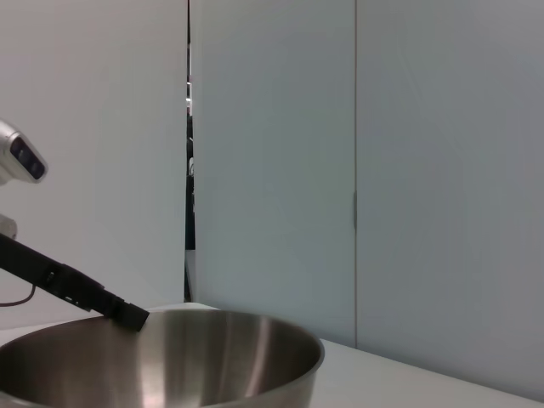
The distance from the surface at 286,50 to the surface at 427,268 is 37.0 cm.
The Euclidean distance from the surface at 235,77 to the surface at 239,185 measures 17.5 cm.
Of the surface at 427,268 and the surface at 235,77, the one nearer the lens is the surface at 427,268.
